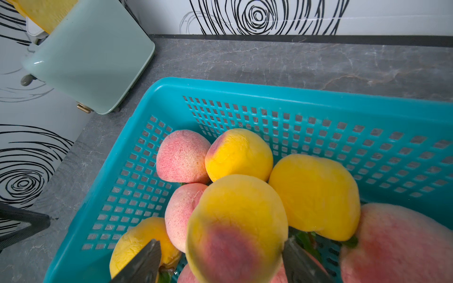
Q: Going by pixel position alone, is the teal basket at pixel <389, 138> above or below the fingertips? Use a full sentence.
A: The teal basket at pixel <389, 138> appears above the fingertips in the 2D image.
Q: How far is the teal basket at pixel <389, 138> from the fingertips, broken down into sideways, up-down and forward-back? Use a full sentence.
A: The end effector reaches the teal basket at pixel <389, 138> with its fingertips after moving 4.8 inches to the right, 1.5 inches up and 1.7 inches forward.
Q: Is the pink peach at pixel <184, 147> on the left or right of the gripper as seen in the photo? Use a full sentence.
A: Relative to the end effector, the pink peach at pixel <184, 147> falls on the left.
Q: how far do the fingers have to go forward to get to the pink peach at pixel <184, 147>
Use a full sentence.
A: To be level with the pink peach at pixel <184, 147>, the gripper must still advance 4.2 inches.
